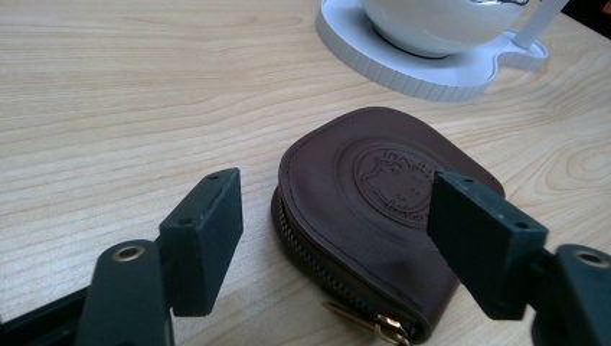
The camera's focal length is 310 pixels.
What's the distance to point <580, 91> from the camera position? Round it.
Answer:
33 centimeters.
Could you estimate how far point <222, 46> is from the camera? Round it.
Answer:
22 centimeters.
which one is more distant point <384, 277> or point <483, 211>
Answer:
Point <384, 277>.
